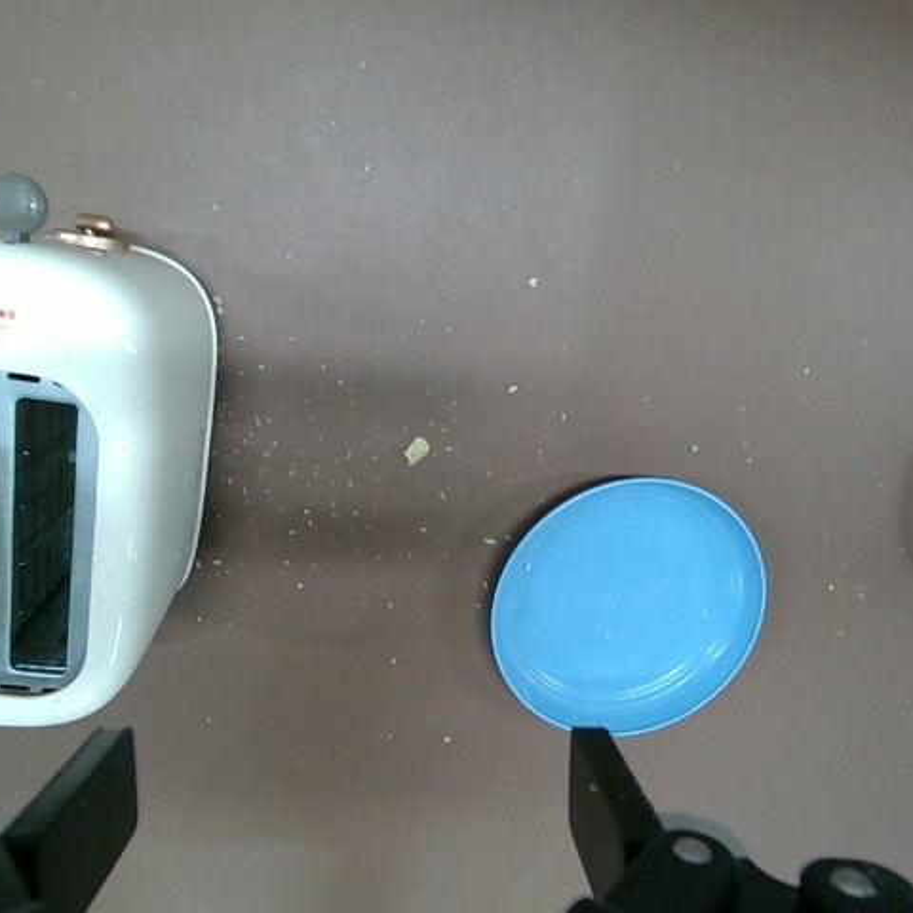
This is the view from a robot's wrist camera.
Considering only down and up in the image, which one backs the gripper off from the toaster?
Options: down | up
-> down
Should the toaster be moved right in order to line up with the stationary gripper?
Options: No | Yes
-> Yes
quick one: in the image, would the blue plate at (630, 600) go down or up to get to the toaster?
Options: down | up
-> up
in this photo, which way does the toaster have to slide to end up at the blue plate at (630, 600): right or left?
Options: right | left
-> right
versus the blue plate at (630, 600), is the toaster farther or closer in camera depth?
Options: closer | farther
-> closer
